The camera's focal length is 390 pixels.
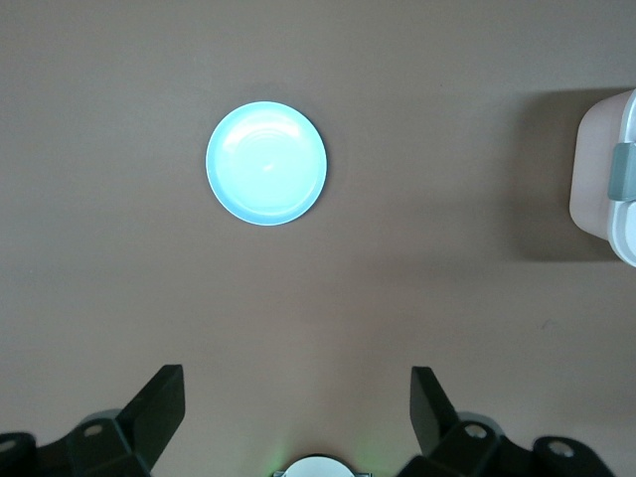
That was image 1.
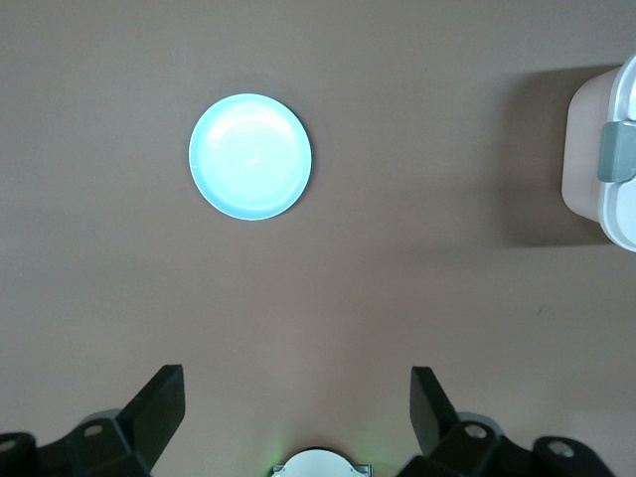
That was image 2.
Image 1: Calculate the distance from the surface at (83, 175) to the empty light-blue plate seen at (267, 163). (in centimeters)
30.4 centimetres
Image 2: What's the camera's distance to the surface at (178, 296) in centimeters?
65.2 centimetres
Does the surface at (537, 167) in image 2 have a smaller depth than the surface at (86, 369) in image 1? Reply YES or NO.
YES
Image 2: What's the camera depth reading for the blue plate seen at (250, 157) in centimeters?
58.3 centimetres
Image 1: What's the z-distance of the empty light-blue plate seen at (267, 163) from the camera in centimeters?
59.3 centimetres
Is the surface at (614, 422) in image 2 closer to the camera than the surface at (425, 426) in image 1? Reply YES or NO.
NO
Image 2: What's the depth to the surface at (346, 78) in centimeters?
55.4 centimetres
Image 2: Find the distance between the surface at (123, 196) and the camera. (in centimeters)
61.5 centimetres
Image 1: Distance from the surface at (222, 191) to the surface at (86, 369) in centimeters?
42.4 centimetres
